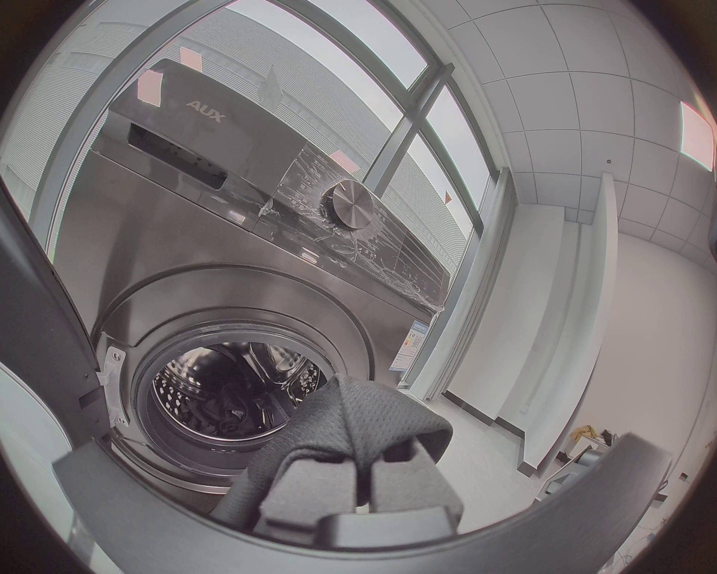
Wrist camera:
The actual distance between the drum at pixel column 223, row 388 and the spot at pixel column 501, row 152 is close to 299.8 cm.
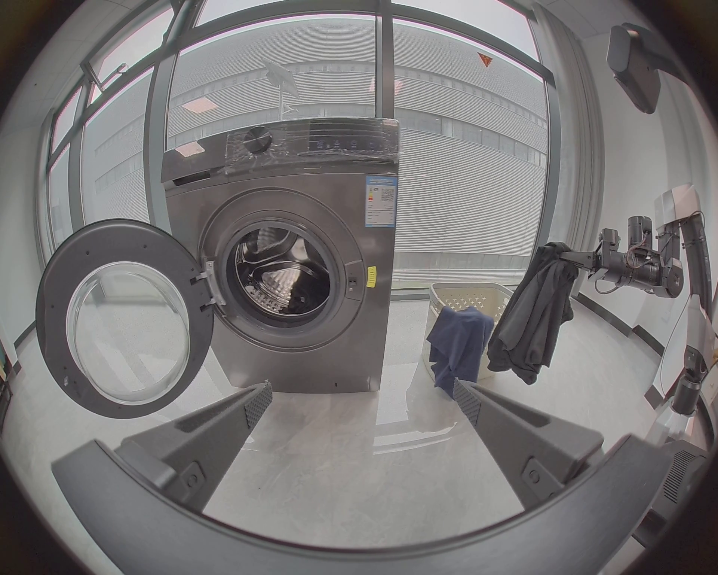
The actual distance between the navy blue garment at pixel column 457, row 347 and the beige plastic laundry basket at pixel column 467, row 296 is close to 34.4 cm.
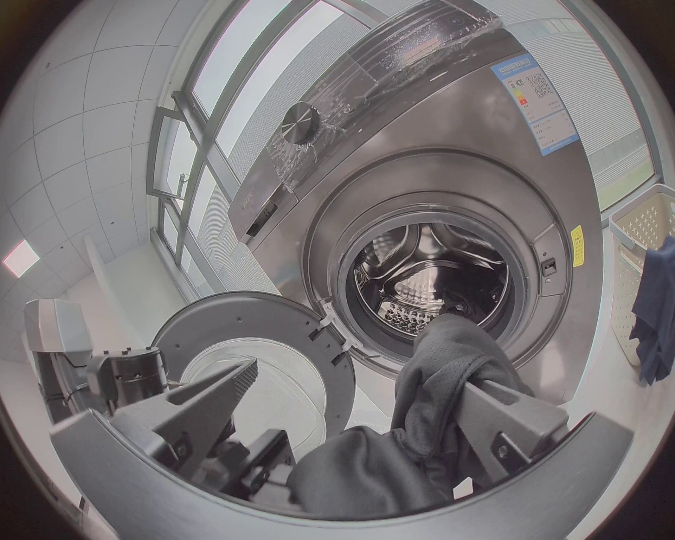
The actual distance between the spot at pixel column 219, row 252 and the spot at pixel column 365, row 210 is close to 224.9 cm.
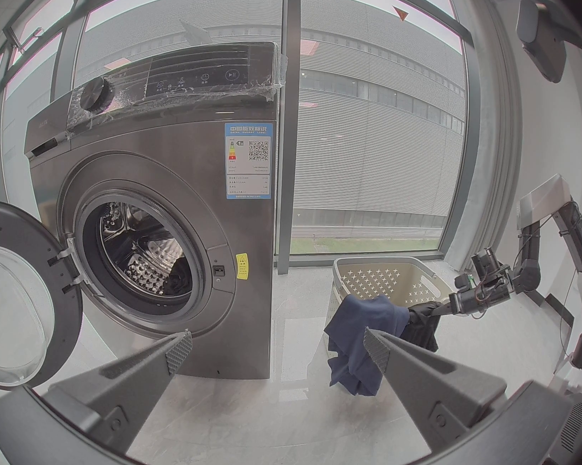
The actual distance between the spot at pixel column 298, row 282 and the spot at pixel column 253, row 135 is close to 90.4 cm.
